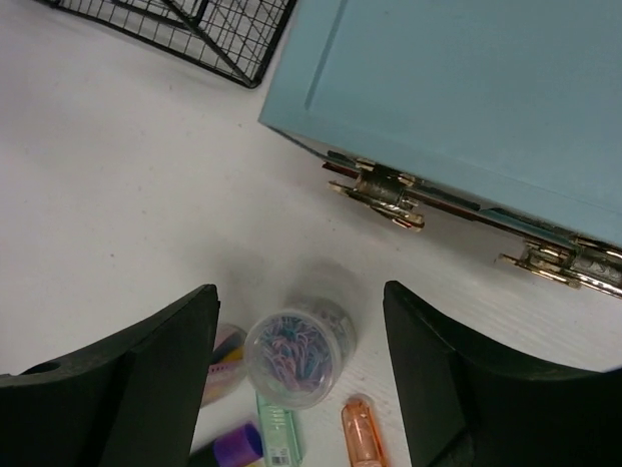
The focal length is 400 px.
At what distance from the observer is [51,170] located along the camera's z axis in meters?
0.356

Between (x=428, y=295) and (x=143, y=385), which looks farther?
(x=428, y=295)

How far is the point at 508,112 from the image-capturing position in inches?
4.31

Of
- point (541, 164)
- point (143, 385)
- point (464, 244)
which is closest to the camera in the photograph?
point (143, 385)

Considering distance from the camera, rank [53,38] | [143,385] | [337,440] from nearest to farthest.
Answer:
[143,385]
[337,440]
[53,38]

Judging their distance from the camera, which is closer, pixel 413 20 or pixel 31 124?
pixel 413 20

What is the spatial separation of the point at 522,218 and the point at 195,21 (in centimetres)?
18.3

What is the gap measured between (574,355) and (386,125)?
204 millimetres

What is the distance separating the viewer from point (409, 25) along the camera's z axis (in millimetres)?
117

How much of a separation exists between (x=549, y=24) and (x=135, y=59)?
1.039 ft

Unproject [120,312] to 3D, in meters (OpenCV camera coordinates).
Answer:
(-0.161, 0.066, 0.333)

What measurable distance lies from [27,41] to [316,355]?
385 millimetres

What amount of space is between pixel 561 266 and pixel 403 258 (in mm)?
133

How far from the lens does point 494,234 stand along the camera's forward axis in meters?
0.244

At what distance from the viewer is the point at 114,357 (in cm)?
7.9

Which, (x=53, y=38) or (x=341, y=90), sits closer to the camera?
(x=341, y=90)

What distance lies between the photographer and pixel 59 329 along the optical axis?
35.4cm

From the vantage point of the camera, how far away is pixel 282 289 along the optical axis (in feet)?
0.945

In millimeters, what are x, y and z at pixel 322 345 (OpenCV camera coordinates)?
(6, 65, 230)

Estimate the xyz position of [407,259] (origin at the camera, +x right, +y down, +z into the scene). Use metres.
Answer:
(0.063, 0.017, 0.261)

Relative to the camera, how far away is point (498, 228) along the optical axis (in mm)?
244

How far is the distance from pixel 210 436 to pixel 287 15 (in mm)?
320

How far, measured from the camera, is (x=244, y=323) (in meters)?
0.298
